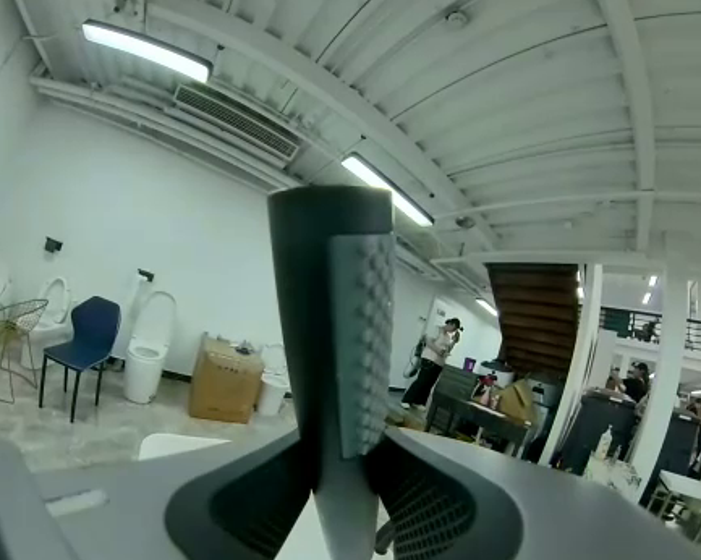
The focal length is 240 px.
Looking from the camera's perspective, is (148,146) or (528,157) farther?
(148,146)

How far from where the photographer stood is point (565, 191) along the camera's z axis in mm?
1762

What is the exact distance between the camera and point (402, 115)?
70.48 inches

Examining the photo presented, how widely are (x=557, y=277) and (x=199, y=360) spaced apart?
4527 mm

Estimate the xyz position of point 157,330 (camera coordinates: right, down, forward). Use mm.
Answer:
(-1996, 478, 2104)

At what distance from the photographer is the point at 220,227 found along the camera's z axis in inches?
106.97

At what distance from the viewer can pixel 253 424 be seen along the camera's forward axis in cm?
211.8

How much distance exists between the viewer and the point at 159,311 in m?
2.14

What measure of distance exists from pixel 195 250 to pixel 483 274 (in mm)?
4132

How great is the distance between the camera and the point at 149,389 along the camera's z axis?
5.526 feet

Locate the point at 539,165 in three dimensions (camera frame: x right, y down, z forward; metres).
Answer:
(1.553, -0.987, 1.672)

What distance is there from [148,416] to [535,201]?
3.74m

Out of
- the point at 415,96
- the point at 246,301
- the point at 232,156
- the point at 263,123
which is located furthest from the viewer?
the point at 246,301

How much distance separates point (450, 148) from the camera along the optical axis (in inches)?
77.10

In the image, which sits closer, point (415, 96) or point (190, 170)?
point (415, 96)

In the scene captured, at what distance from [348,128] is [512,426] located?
9.951 feet

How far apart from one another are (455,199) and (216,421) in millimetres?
3234

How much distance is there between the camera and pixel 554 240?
242.6 centimetres

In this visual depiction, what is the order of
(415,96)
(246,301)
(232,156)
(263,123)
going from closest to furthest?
(415,96) < (263,123) < (232,156) < (246,301)

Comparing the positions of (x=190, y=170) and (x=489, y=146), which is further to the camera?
(x=190, y=170)

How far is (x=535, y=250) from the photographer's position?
2636 mm

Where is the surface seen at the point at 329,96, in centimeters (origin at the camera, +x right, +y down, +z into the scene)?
(-14.7, -132.6, 157.4)

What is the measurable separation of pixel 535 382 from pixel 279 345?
3527 millimetres
